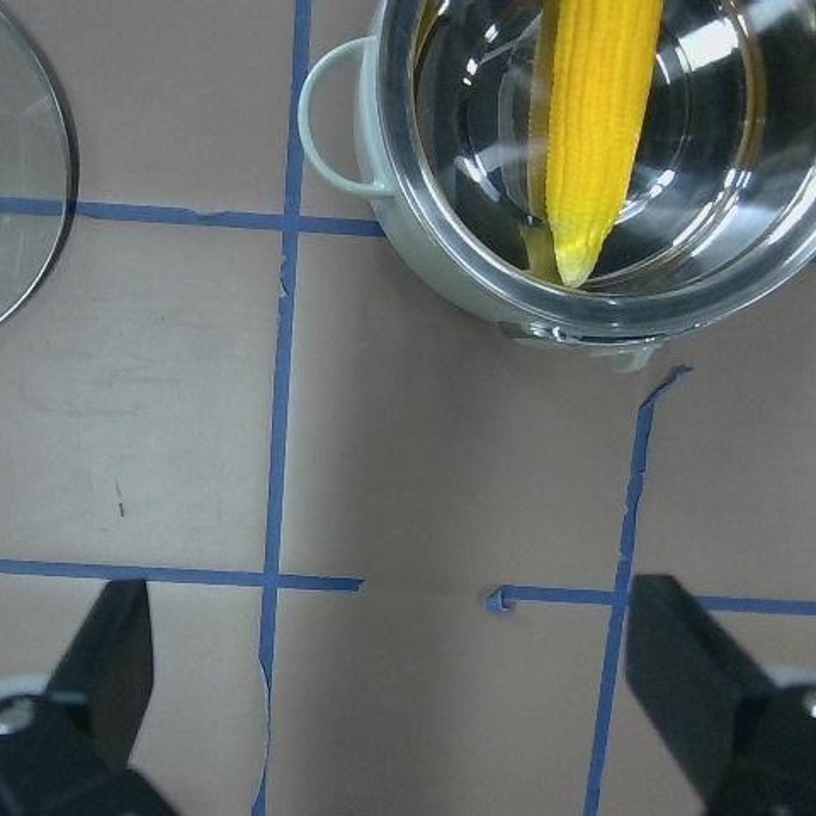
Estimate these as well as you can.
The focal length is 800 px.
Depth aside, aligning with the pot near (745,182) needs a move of two hundred eight millimetres right and one hundred one millimetres up.
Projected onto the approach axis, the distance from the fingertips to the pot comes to three hundred six millimetres.
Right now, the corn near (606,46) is three hundred fifty-eight millimetres from the gripper tips.
